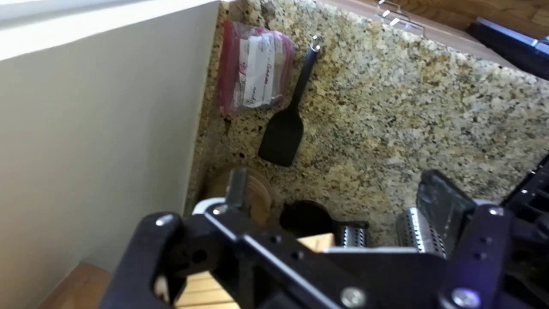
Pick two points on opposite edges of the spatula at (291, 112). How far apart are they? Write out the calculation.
Actual span ~ 35.2 cm
Opposite edges: (272, 162), (321, 38)
Apparent span = sqrt((321 - 272)**2 + (162 - 38)**2) = 133 px
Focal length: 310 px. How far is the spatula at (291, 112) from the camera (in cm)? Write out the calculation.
Depth = focal length * actual span / apparent span = 310 * 35.2 / 133 = 82.0 cm
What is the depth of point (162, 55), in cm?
47.5
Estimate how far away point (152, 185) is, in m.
0.62
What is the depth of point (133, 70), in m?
0.42
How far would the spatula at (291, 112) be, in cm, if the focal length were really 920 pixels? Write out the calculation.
Depth = focal length * actual span / apparent span = 920 * 35.2 / 133 = 243.5 cm
